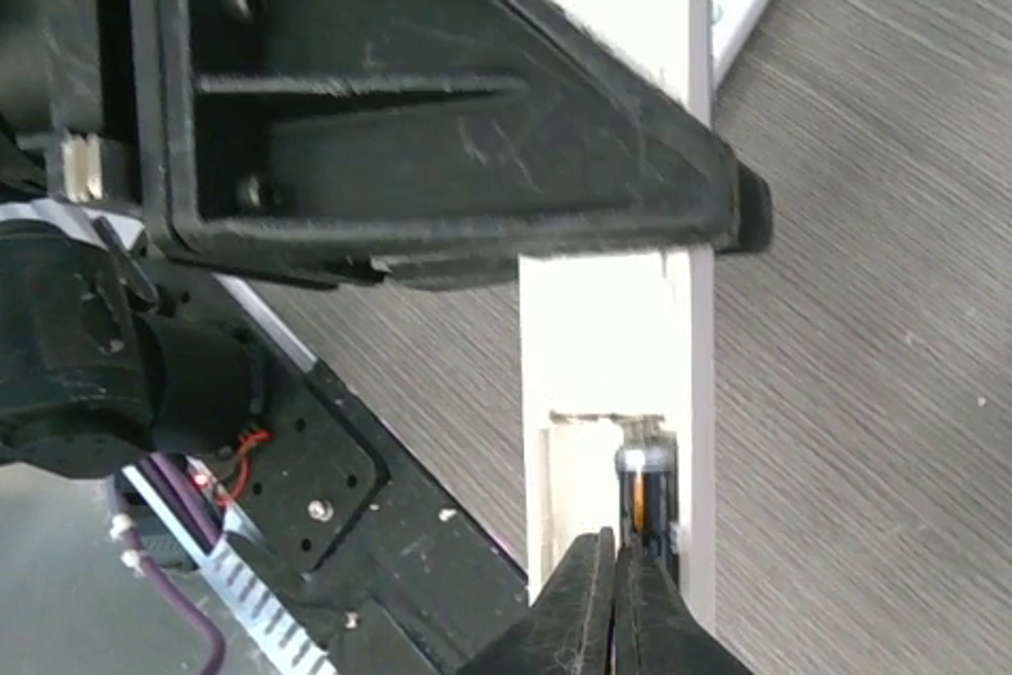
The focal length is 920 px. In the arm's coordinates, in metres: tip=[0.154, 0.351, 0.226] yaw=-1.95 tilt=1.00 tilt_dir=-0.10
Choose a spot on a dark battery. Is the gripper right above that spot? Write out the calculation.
Dark battery: pixel (648, 455)
Going straight down, the gripper lands at: (849, 533)
Offset right in the picture ≈ 0.007 m, after correcting for the viewing angle (in raw pixels, the point is left of the landing spot)
Offset up in the picture ≈ 0.017 m
Picture right, in the arm's axes = (cos(yaw), sin(yaw)) = (cos(-1.95), sin(-1.95)) = (-0.370, -0.929)
Picture up, in the arm's axes = (-sin(yaw), cos(yaw)) = (0.929, -0.370)
Move = offset right · picture right + offset up · picture up = 0.007 · (-0.370, -0.929) + 0.017 · (0.929, -0.370) = (0.013, -0.013) m
New position = tip + move = (0.154, 0.351) + (0.013, -0.013) = (0.167, 0.338) m
Distance to move = √(0.013² + (-0.013)²) = 0.018 m
Lined up (within 0.02 m)? 0.018 < 0.02, so yes
